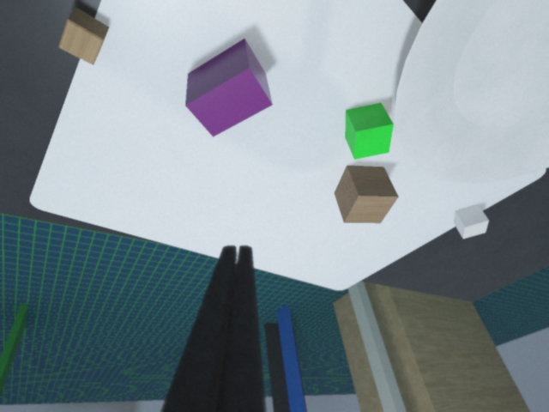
<question>How far are the spot at (51, 246) and the cube near (83, 36) from each other? Round it.</question>
<answer>As the crow flies, the spot at (51, 246) to the cube near (83, 36) is 155 centimetres.</answer>
<question>Between the block near (227, 89) and the spot at (292, 372), what's the distance? Round it.</question>
<answer>Measured in 3D, the distance from the block near (227, 89) to the spot at (292, 372) is 210 centimetres.</answer>
<question>How far is the cube near (83, 36) from where the picture was taken? Round it.</question>
<answer>Seen from the camera, the cube near (83, 36) lies at a depth of 20 centimetres.</answer>
<question>Please estimate how far the spot at (394, 215) lies from the spot at (167, 219). Round it.</question>
<answer>The vector from the spot at (394, 215) to the spot at (167, 219) has a length of 27 centimetres.</answer>
<question>please estimate depth for the block near (227, 89)
Round it.</question>
<answer>Seen from the camera, the block near (227, 89) lies at a depth of 21 centimetres.</answer>
<question>Compute the depth of the spot at (314, 261) in camera coordinates. Round it.</question>
<answer>The spot at (314, 261) appears at a camera distance of 48 centimetres.</answer>
<question>Does the spot at (51, 246) appear closer to the camera than the spot at (394, 215) in this picture? Answer yes or no.</question>
<answer>no</answer>
